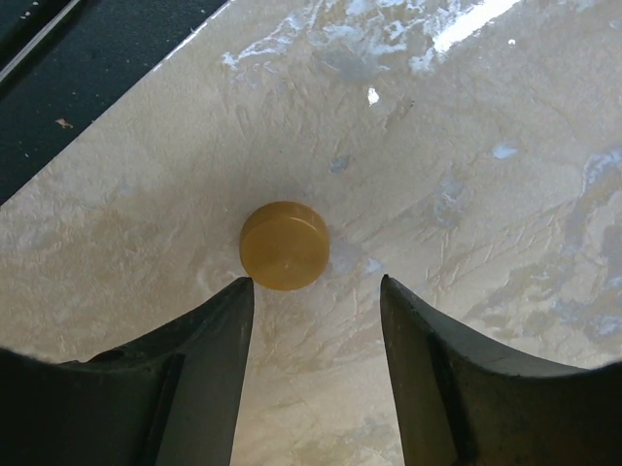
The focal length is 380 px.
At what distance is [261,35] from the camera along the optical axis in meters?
0.14

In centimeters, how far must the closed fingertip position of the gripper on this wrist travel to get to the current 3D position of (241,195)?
5.1

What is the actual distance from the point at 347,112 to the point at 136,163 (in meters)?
0.09

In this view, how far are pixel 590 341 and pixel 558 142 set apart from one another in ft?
0.42

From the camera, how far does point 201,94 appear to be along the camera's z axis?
0.473 feet

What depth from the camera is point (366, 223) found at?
174 millimetres

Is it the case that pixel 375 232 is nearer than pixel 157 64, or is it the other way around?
pixel 157 64

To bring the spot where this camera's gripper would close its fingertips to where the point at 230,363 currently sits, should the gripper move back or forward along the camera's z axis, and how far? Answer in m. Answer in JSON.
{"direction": "back", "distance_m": 0.039}

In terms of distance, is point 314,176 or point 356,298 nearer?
point 314,176

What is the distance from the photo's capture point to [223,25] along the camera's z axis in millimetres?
134

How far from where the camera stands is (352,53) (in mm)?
140

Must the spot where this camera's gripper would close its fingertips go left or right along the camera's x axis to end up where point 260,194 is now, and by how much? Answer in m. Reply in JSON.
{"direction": "left", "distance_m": 0.023}

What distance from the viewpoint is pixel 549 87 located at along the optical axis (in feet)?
0.49

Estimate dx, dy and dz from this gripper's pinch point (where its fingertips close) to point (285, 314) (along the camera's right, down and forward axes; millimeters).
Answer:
(-16, 21, 46)

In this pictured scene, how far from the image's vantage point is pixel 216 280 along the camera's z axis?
0.18 meters

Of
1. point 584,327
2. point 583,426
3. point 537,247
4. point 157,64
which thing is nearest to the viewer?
point 583,426

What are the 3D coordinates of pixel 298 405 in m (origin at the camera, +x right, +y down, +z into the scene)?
(-0.012, 0.100, 0.229)

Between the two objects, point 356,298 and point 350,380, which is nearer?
point 356,298

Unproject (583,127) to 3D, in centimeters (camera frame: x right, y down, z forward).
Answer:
(11.1, -4.6, 15.8)

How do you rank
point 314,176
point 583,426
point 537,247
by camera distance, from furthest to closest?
point 537,247 > point 314,176 > point 583,426

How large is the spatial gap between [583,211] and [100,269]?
8.95 inches

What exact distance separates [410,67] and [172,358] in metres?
0.13

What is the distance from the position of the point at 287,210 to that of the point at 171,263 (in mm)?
62

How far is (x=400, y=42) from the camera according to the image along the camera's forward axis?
0.14 meters

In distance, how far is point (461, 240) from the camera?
0.18 metres

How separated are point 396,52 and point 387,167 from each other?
4.4cm

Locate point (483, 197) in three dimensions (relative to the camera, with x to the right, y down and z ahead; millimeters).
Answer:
(74, -18, 170)
